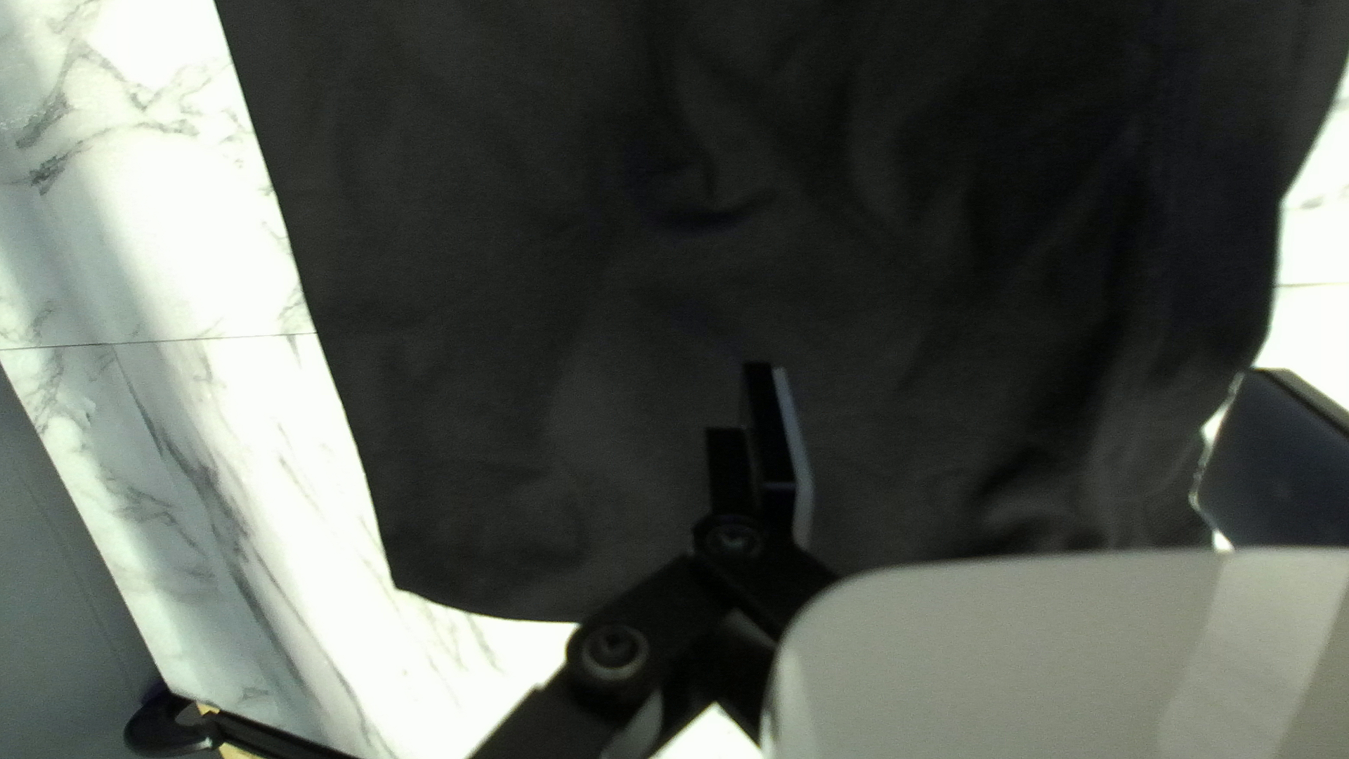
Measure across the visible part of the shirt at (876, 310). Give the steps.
True size: about 35.4 cm
Edge pixels: (310, 310), (1269, 310)
Size in pixels = 1269 - 310 = 959 px
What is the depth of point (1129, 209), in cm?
18.7
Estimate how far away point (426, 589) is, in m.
0.367
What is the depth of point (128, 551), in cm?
57.0
